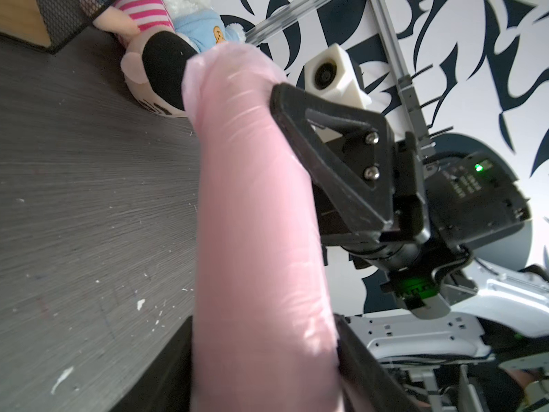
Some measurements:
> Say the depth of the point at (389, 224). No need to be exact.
0.12 m
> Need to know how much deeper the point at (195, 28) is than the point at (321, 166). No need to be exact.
0.27 m
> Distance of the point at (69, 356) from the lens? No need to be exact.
0.17 m
